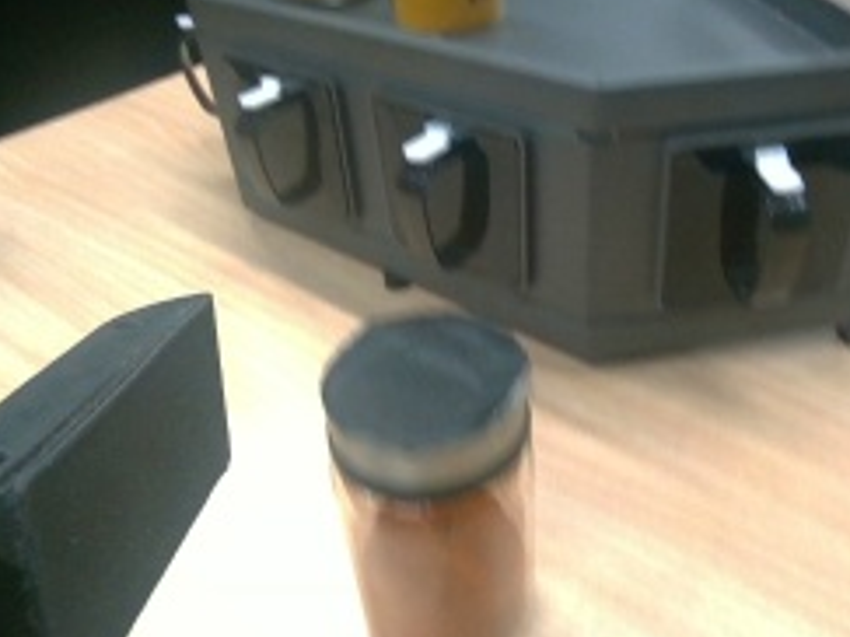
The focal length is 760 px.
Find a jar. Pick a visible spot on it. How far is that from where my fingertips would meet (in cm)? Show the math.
Where the fingertips would meet: at (559, 318), depth ≈ 11.2 cm
Jar: at (431, 498), depth ≈ 19.2 cm
Forward = object depth - fingertip depth = 19.2 - 11.2 = 8.0 cm
Right of the fingertips ≈ -2.6 cm
Down from the fingertips ≈ 5.0 cm
Distance = √(forward² + right² + down²) = √(8.0² + (-2.6)² + 5.0²) = 9.8 cm
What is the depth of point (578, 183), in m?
0.297
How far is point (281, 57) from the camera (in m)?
0.379
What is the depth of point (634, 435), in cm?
32.1
